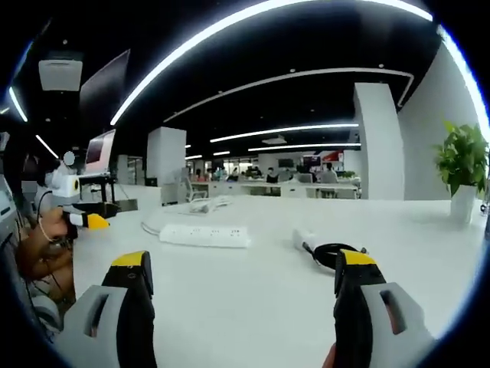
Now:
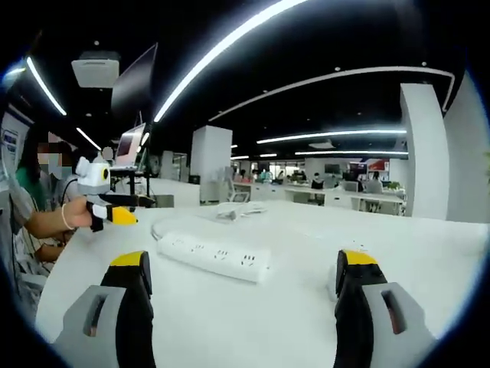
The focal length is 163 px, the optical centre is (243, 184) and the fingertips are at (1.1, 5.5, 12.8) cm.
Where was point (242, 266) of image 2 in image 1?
[231, 237]
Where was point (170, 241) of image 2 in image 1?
[170, 230]
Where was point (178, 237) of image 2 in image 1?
[175, 226]
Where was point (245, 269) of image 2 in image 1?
[234, 239]
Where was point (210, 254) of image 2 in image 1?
[206, 234]
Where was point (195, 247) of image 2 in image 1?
[193, 230]
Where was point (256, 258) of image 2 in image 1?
[240, 231]
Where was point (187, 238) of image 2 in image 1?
[183, 226]
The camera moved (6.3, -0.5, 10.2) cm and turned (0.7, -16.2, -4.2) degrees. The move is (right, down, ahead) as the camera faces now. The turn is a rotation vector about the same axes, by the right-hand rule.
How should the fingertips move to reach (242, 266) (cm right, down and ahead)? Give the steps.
In image 1: (231, 237)
Lens distortion: small
With the camera's turn undone = (231, 237) rotated by (-0.7, 16.2, 4.2) degrees = (274, 241)
Parallax in x = 274 - 242 = 32 px
Pixels from centre = 274 - 243 = 31 px
Depth = (focal length · move right - pixels from centre · move ahead) / parallax = (163 · 6.3 - 31 · 10.2) / 32 = (1026.9 - 316.2) / 32 = 710.7 / 32 = 22.2 cm
Right of the camera ≈ -0.2 cm
Down from the camera ≈ 12.3 cm
Offset = (right, down, depth) - fingertips = (-0.2, 12.3, 22.2) - (1.1, 5.5, 12.8) = (-1.3, 6.8, 9.4) cm
If I closed now, would that point be between the fingertips? no
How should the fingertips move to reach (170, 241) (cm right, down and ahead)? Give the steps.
In image 1: (170, 230)
Lens distortion: significant, but it mostly cancels in the depth
With the camera's turn undone = (170, 230) rotated by (-0.7, 16.2, 4.2) degrees = (217, 225)
Parallax in x = 217 - 170 = 47 px
Pixels from centre = 217 - 243 = -26 px
Depth = (focal length · move right - pixels from centre · move ahead) / parallax = (163 · 6.3 - (-26) · 10.2) / 47 = (1026.9 - (-265.2)) / 47 = 1292.1 / 47 = 27.5 cm
Right of the camera ≈ -14.0 cm
Down from the camera ≈ 11.1 cm
Offset = (right, down, depth) - fingertips = (-14.0, 11.1, 27.5) - (1.1, 5.5, 12.8) = (-15.1, 5.6, 14.7) cm
If I closed now, would that point be between the fingertips? no
